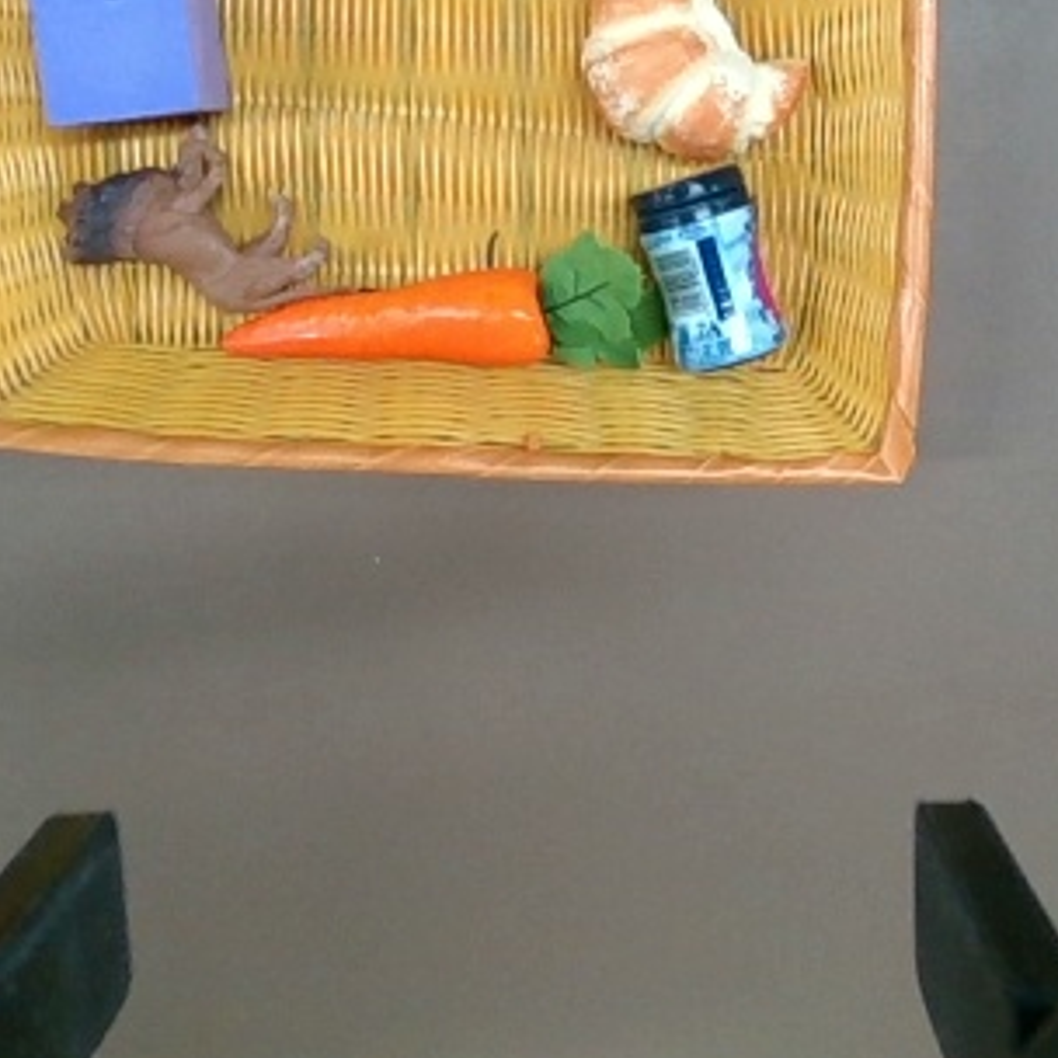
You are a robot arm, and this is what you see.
If this photo were flipped horizontally, left to right, would the croissant be on the right or left side of the purple block at (130, 50)? -> left
Putting the purple block at (130, 50) into the spot the carrot currently occupies means moving it which way in the image, right or left? -> right
To make the carrot bump the croissant by a sideways shove, should the shove go leftward or rightward, as the camera sees it? -> rightward
